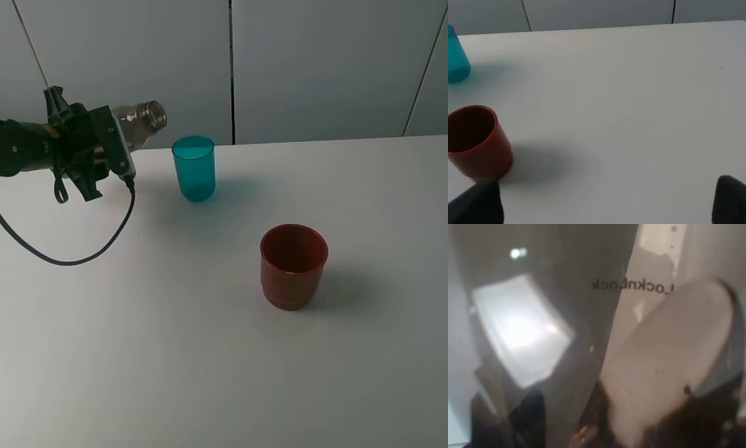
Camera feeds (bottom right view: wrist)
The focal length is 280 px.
Q: Please tell me the depth of the point at 449,438 as seen from the camera.
A: approx. 35.8 centimetres
